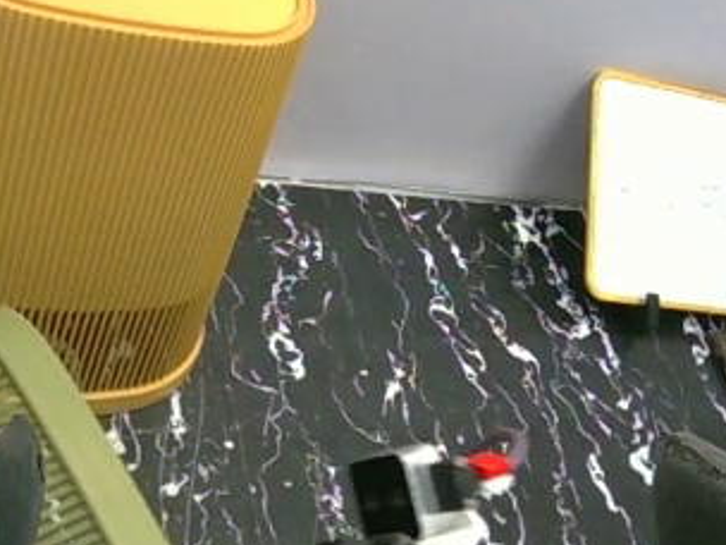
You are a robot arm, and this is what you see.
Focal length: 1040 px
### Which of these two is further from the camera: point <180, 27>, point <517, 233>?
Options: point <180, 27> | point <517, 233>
point <517, 233>

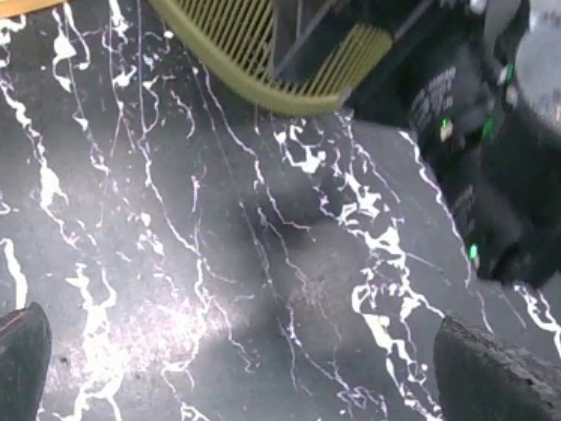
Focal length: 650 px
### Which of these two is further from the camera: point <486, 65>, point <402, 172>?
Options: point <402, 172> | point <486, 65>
point <402, 172>

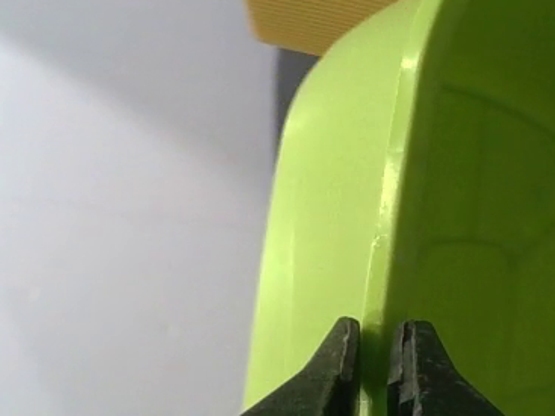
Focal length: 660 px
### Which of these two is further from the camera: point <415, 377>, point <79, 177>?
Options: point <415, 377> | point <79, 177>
point <79, 177>

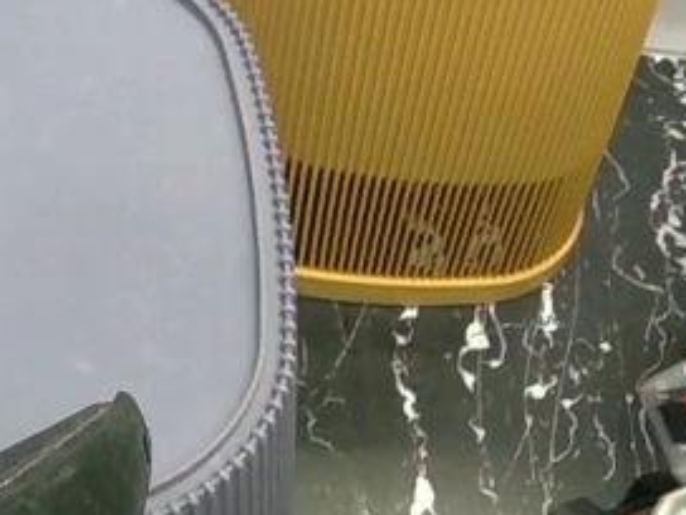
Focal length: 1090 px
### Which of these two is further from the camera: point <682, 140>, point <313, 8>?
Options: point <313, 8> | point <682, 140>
point <682, 140>

